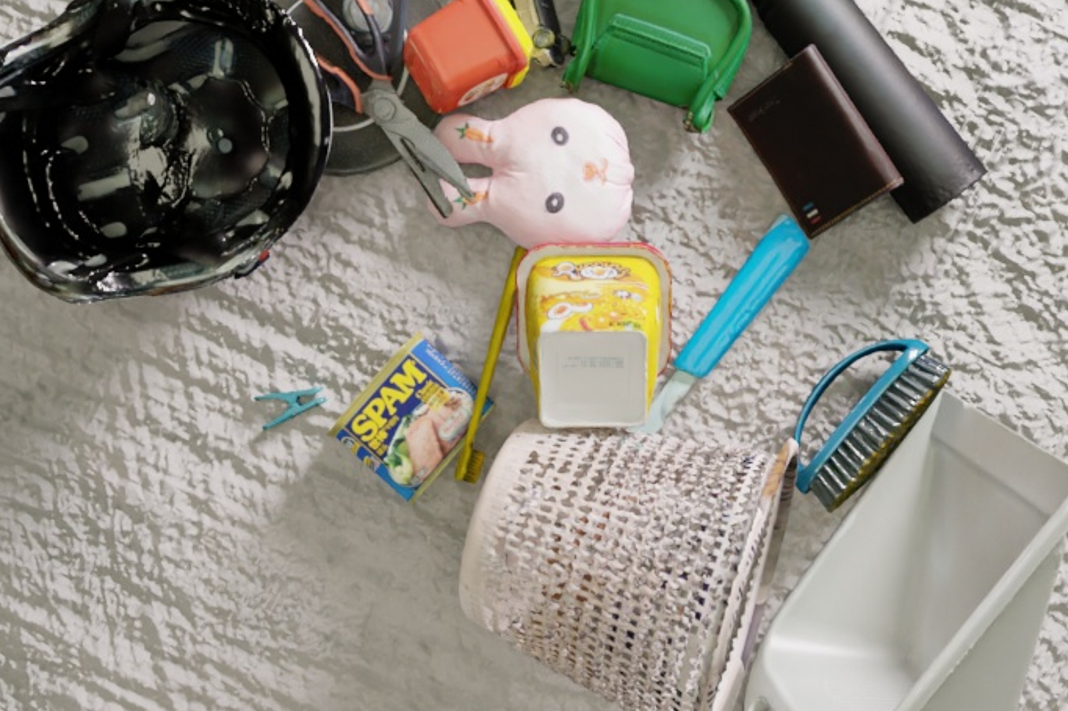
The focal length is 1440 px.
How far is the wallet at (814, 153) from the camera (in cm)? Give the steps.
Edge pixels: (767, 76), (856, 211)
Actual span across the line of sight ≈ 12.1 cm
Span in pixels = √((856 − 767)² + (211 − 76)²) = 162 px
Depth = focal length × actual span ÷ span in pixels = 1440 × 12.1 ÷ 162 = 107.6 cm
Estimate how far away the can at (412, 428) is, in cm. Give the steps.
Edge pixels: (456, 368), (367, 467)
Actual span across the line of sight ≈ 10.0 cm
Span in pixels = √((456 − 367)² + (467 − 368)²) = 133 px
Depth = focal length × actual span ÷ span in pixels = 1440 × 10.0 ÷ 133 = 108.3 cm
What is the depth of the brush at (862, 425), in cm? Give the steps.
Edge pixels: (917, 340), (798, 491)
Actual span across the line of sight ≈ 14.2 cm
Span in pixels = √((917 − 798)² + (491 − 340)²) = 192 px
Depth = focal length × actual span ÷ span in pixels = 1440 × 14.2 ÷ 192 = 106.5 cm
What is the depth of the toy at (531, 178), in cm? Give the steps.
Edge pixels: (436, 135), (627, 135)
Actual span across the line of sight ≈ 14.6 cm
Span in pixels = 627 − 436 = 191 px
Depth = focal length × actual span ÷ span in pixels = 1440 × 14.6 ÷ 191 = 110.1 cm
